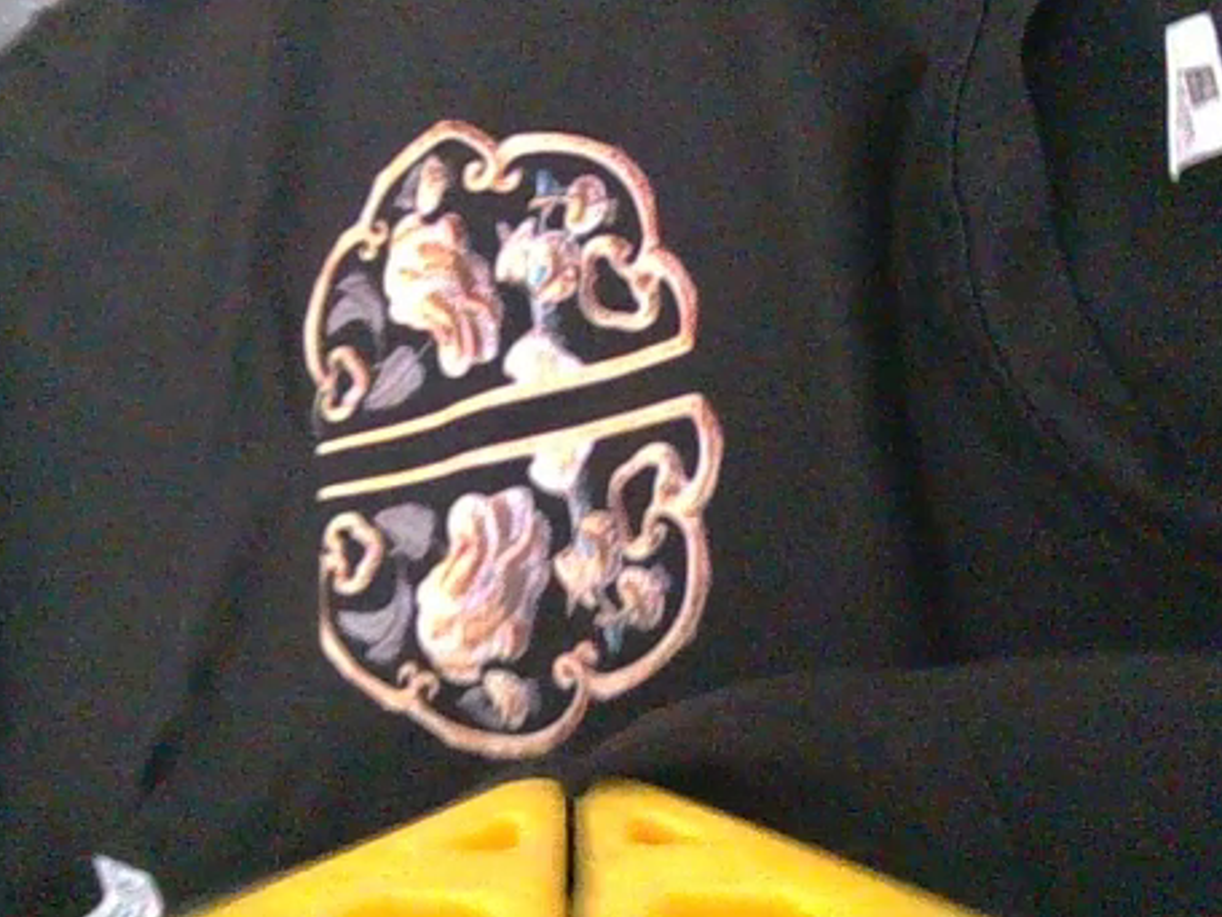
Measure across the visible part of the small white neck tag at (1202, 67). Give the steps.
Real size: about 2.3 cm
Edge pixels: (1201, 12), (1204, 159)
Size in pixels = sqrt((1204 - 1201)^2 + (159 - 12)^2) = 147 px
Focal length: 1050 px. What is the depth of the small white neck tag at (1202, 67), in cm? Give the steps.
Distance from the camera = focal length * real size / size in pixels = 1050 * 2.3 / 147 = 16.4 cm
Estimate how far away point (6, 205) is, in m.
0.441
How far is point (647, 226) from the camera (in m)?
0.226
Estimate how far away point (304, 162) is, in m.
0.307
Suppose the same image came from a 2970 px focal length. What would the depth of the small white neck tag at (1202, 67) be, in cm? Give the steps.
Distance from the camera = focal length * real size / size in pixels = 2970 * 2.3 / 147 = 46.5 cm
